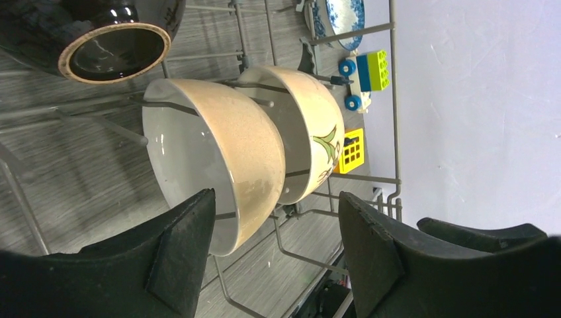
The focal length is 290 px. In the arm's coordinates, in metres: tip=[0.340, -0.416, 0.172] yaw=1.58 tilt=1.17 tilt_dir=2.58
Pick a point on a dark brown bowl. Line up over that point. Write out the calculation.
Dark brown bowl: at (92, 41)
Going straight down, the gripper lands at: (261, 193)
Offset right in the picture ≈ -0.071 m
Offset up in the picture ≈ 0.068 m
Picture right, in the arm's axes = (cos(yaw), sin(yaw)) = (cos(1.58), sin(1.58)) = (-0.009, 1.000)
Picture up, in the arm's axes = (-sin(yaw), cos(yaw)) = (-1.000, -0.009)
Move = offset right × picture right + offset up × picture up = -0.071 × (-0.009, 1.000) + 0.068 × (-1.000, -0.009) = (-0.067, -0.072) m
New position = tip + move = (0.340, -0.416) + (-0.067, -0.072) = (0.273, -0.488) m
Distance to move = √((-0.067)² + (-0.072)²) = 0.098 m
Lined up before the move (within 0.02 m)? 0.098 ≥ 0.02, so no
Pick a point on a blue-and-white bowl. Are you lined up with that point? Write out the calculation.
Blue-and-white bowl: at (337, 14)
Going straight down, the gripper lands at: (261, 193)
Offset right in the picture ≈ 0.269 m
Offset up in the picture ≈ 0.240 m
Picture right, in the arm's axes = (cos(yaw), sin(yaw)) = (cos(1.58), sin(1.58)) = (-0.009, 1.000)
Picture up, in the arm's axes = (-sin(yaw), cos(yaw)) = (-1.000, -0.009)
Move = offset right × picture right + offset up × picture up = 0.269 × (-0.009, 1.000) + 0.240 × (-1.000, -0.009) = (-0.242, 0.267) m
New position = tip + move = (0.340, -0.416) + (-0.242, 0.267) = (0.098, -0.149) m
Distance to move = √((-0.242)² + 0.267²) = 0.360 m
Lined up (within 0.02 m)? 0.360 ≥ 0.02, so no
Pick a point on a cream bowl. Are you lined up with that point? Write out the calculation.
Cream bowl: at (223, 132)
Going straight down, the gripper lands at: (261, 193)
Offset right in the picture ≈ -0.026 m
Offset up in the picture ≈ 0.031 m
Picture right, in the arm's axes = (cos(yaw), sin(yaw)) = (cos(1.58), sin(1.58)) = (-0.009, 1.000)
Picture up, in the arm's axes = (-sin(yaw), cos(yaw)) = (-1.000, -0.009)
Move = offset right × picture right + offset up × picture up = -0.026 × (-0.009, 1.000) + 0.031 × (-1.000, -0.009) = (-0.031, -0.026) m
New position = tip + move = (0.340, -0.416) + (-0.031, -0.026) = (0.309, -0.442) m
Distance to move = √((-0.031)² + (-0.026)²) = 0.040 m
Lined up (within 0.02 m)? 0.040 ≥ 0.02, so no
